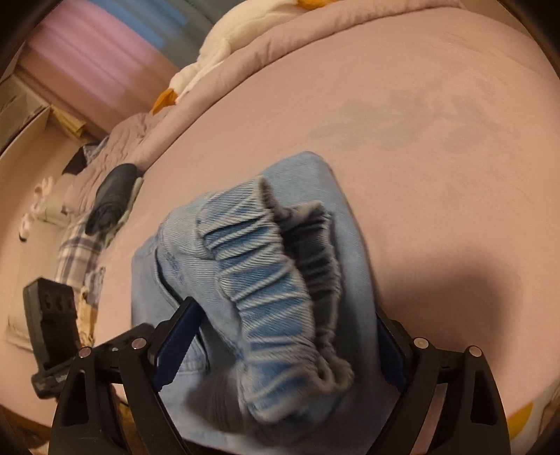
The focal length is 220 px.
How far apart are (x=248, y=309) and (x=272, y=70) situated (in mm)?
498

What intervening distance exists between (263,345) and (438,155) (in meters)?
0.140

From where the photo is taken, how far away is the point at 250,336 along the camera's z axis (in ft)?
0.240

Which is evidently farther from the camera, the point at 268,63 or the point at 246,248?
the point at 268,63

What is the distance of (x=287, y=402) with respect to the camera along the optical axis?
5.9 centimetres

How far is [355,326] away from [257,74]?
0.560 m

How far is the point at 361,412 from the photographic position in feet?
0.221

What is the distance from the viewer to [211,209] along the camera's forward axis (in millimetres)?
83

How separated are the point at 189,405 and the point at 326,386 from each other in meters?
0.106

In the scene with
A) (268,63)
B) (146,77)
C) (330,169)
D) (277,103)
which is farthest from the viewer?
(146,77)

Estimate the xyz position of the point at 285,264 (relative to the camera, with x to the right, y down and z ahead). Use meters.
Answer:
(0.002, 0.008, 0.075)

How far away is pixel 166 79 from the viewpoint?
976 mm

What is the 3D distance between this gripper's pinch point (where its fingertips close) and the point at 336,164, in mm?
100

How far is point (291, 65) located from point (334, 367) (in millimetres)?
470

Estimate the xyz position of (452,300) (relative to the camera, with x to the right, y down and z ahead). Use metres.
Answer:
(0.077, 0.026, 0.070)

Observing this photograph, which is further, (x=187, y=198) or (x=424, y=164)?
(x=187, y=198)

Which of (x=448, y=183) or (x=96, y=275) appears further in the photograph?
(x=96, y=275)

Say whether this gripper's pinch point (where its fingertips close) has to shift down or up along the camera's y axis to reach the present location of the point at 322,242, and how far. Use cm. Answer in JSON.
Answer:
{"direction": "up", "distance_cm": 3.6}

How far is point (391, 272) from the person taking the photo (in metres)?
0.094

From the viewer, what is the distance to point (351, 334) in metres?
0.084

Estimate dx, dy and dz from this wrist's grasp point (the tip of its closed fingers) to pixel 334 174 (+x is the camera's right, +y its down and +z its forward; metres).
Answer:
(0.037, -0.082, 0.012)

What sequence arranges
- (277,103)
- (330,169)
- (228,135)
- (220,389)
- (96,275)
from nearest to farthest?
(220,389)
(330,169)
(277,103)
(228,135)
(96,275)

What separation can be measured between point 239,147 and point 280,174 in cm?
13.9

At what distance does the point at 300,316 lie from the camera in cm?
7.1

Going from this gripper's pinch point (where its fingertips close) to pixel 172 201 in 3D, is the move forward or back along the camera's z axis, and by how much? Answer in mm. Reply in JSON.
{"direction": "forward", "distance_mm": 177}

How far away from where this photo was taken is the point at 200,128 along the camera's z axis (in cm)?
43.6

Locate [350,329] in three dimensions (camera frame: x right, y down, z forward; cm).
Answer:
(3.1, 3.9, 8.6)
